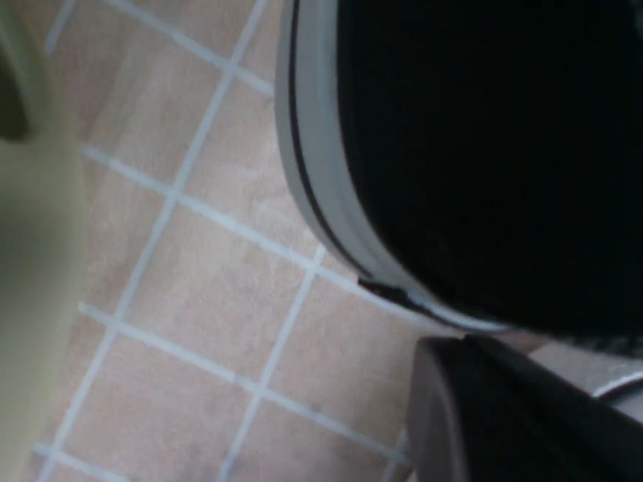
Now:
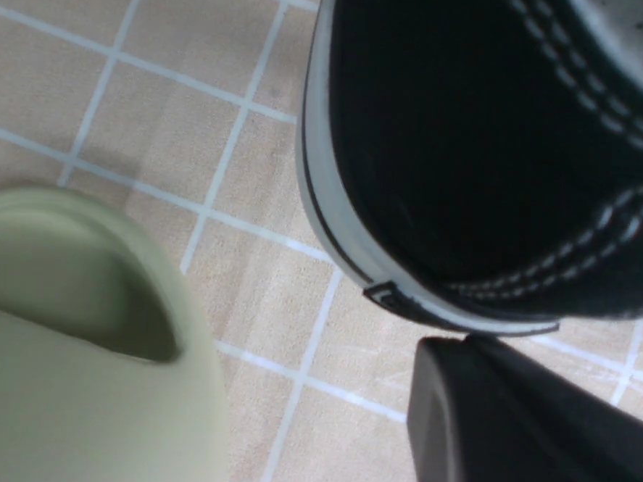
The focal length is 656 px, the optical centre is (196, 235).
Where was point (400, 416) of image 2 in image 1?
[275, 248]
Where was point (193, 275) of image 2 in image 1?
[60, 64]
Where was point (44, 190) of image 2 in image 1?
out of view
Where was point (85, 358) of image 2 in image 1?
out of view
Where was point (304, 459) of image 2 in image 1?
[167, 281]
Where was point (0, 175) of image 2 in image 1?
out of view
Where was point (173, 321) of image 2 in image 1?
[27, 99]
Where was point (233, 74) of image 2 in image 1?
out of view
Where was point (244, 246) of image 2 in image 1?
[123, 37]
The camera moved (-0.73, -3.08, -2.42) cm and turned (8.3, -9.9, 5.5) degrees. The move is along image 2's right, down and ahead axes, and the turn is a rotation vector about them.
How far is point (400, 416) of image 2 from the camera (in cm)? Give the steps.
In image 1: (275, 248)
Lens distortion: small
With the camera's turn undone = (275, 248) rotated by (-8.3, 9.9, -5.5) degrees = (401, 333)
Disparity in y = 333 - 416 = -83 px
Pixels from centre = 333 - 235 = 98 px
Depth = (focal length * move down - pixels from centre * move ahead) / disparity = (656 * (-3.08) - 98 * (-2.42)) / (-83) = (-2020.48 - (-237.16)) / (-83) = -1783.32 / (-83) = 21.5 cm
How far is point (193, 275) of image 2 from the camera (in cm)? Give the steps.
In image 1: (60, 64)
Lens distortion: small
With the camera's turn undone = (60, 64) rotated by (-8.3, 9.9, -5.5) degrees = (167, 173)
Disparity in y = 173 - 275 = -102 px
Pixels from centre = 173 - 235 = -62 px
Depth = (focal length * move down - pixels from centre * move ahead) / disparity = (656 * (-3.08) - (-62) * (-2.42)) / (-102) = (-2020.48 - 150.04) / (-102) = -2170.52 / (-102) = 21.3 cm
